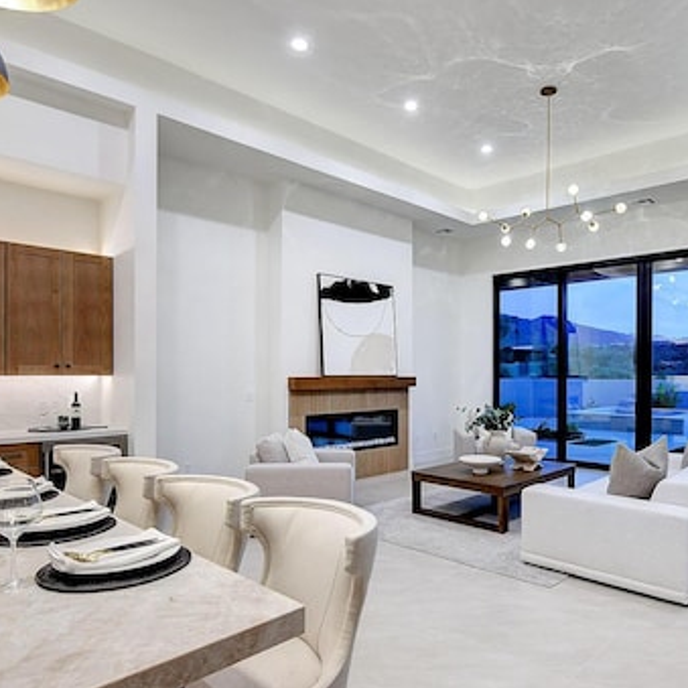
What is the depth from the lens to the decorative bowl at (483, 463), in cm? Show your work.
Edge pixels: (458, 461), (502, 462)
True size across the line of sight ≈ 38.2 cm
Size in the image = √((502 - 458)² + (462 - 461)²) = 44 px
Focal length ≈ 580 px
Depth = focal length · true size / size in the image = 580 · 38.2 / 44 = 503.5 cm
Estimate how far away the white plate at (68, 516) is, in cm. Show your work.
Edge pixels: (26, 526), (109, 508)
True size across the line of sight ≈ 24.5 cm
Size in the image = √((109 - 26)² + (526 - 508)²) = 85 px
Depth = focal length · true size / size in the image = 580 · 24.5 / 85 = 167.2 cm
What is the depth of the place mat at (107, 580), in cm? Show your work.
Edge pixels: (35, 582), (190, 562)
True size across the line of sight ≈ 33.9 cm
Size in the image = √((190 - 35)² + (582 - 562)²) = 156 px
Depth = focal length · true size / size in the image = 580 · 33.9 / 156 = 126.0 cm
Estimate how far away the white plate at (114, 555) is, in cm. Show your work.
Edge pixels: (49, 566), (181, 542)
True size across the line of sight ≈ 30.7 cm
Size in the image = √((181 - 49)² + (566 - 542)²) = 134 px
Depth = focal length · true size / size in the image = 580 · 30.7 / 134 = 132.9 cm
